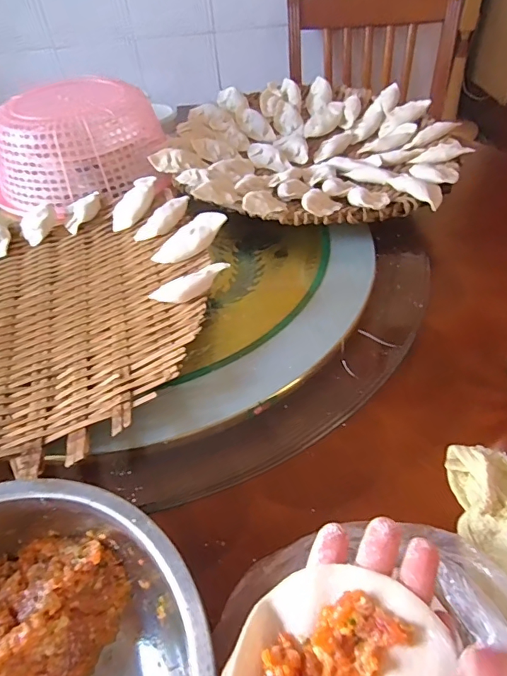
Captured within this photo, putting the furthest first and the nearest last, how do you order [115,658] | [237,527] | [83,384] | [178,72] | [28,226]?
[178,72] → [28,226] → [83,384] → [237,527] → [115,658]

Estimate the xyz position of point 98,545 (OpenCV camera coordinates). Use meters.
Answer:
(-0.101, 0.135, 0.299)

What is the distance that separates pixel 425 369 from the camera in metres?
0.439

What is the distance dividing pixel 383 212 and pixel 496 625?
1.275 ft

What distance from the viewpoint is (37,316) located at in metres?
0.451

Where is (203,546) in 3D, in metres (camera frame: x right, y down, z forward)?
(-0.036, 0.150, 0.330)

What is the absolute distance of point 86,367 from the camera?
391 millimetres

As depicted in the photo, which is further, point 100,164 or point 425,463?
point 100,164

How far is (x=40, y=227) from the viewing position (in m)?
0.538

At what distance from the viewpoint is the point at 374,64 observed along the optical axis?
118.6 centimetres

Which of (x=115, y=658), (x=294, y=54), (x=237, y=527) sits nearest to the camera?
(x=115, y=658)

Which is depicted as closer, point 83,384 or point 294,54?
point 83,384

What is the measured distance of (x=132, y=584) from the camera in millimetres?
303

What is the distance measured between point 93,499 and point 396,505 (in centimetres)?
21.7

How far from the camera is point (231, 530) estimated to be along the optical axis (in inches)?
13.34

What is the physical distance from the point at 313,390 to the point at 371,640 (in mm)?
224

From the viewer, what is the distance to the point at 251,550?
0.334 m

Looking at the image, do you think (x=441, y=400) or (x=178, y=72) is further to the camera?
(x=178, y=72)

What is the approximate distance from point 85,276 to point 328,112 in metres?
0.470

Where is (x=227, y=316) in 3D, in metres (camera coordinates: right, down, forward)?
(-0.026, -0.021, 0.452)

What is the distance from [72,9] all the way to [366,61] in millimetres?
750

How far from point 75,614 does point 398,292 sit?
0.372m

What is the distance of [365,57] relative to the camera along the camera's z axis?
117.7 cm
